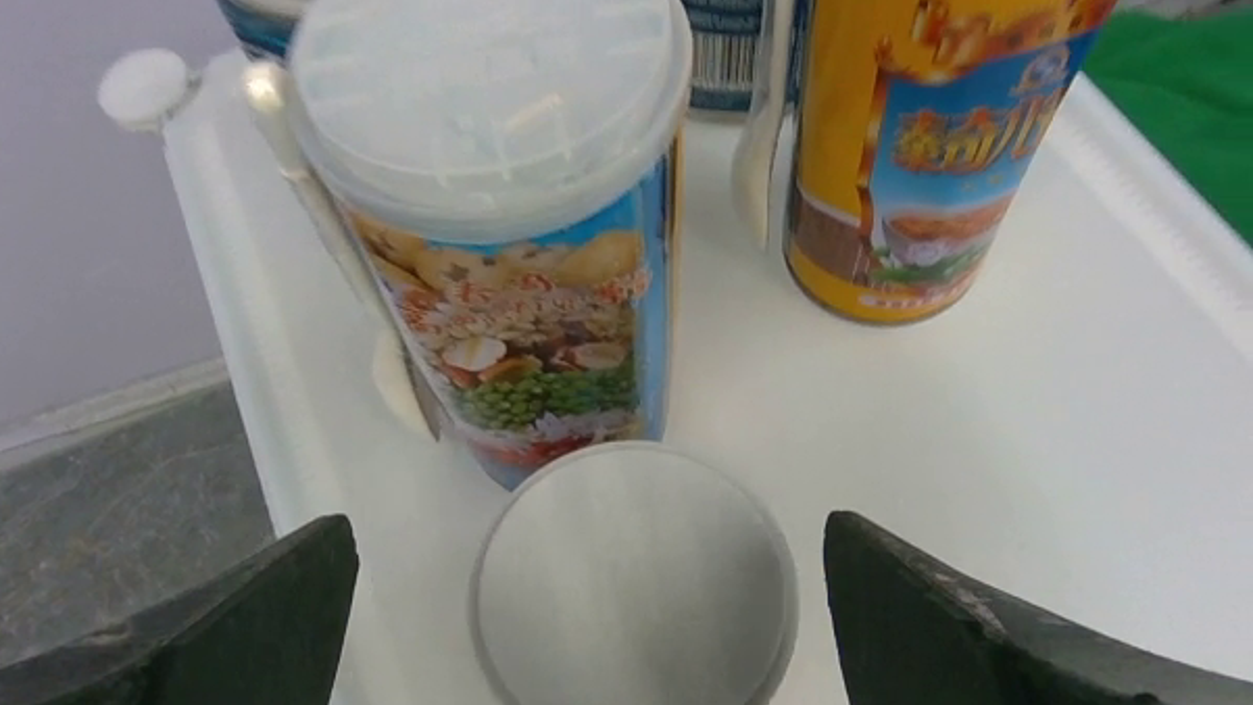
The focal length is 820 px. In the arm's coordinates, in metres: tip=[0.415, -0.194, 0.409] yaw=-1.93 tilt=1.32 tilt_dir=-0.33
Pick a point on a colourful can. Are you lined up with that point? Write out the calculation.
Colourful can: pixel (953, 26)
Where the gripper would land, going straight down: (594, 550)
Error right in the picture ≈ 0.072 m
Error up in the picture ≈ 0.086 m
Picture right, in the arm's axes = (cos(yaw), sin(yaw)) = (cos(-1.93), sin(-1.93)) = (-0.352, -0.936)
Picture up, in the arm's axes = (-sin(yaw), cos(yaw)) = (0.936, -0.352)
Move = error right * picture right + error up * picture up = 0.072 * (-0.352, -0.936) + 0.086 * (0.936, -0.352) = (0.055, -0.098) m
New position = tip + move = (0.415, -0.194) + (0.055, -0.098) = (0.470, -0.292) m
Length of the move = sqrt(0.055^2 + (-0.098)^2) = 0.112 m
Lined up (within 0.02 m)? 0.112 >= 0.02, so no
